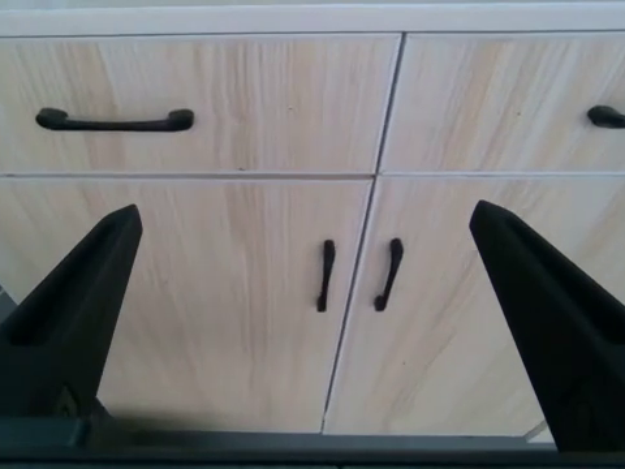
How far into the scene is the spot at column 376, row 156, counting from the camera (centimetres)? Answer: 42.4 centimetres
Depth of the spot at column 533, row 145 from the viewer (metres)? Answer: 0.437 metres
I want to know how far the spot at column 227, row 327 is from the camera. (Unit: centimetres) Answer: 69.3 centimetres
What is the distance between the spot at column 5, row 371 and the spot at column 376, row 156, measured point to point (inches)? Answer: 15.3 inches
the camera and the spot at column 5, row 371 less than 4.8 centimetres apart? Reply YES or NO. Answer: NO
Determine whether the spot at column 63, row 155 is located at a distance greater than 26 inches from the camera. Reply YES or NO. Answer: NO
